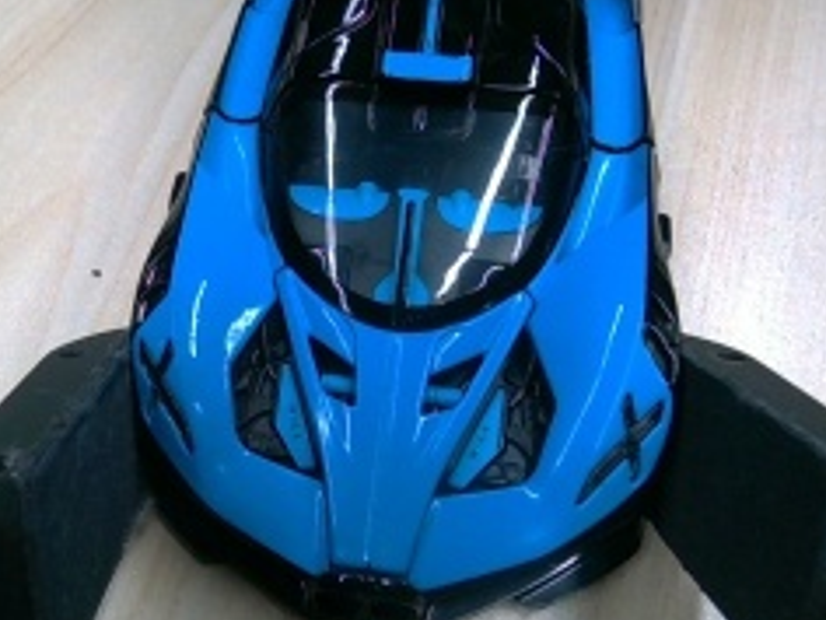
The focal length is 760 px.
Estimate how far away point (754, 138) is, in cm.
13.2
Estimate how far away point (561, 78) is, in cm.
9.0
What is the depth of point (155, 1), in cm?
15.9
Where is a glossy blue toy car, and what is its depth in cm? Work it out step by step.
Pixel: (407, 317)
Endpoints: (145, 271), (666, 271)
Size in pixels = 666 - 145 = 521 px
Physical size: about 5.9 cm
Depth = focal length * physical size / size in pixels = 760 * 5.9 / 521 = 8.6 cm
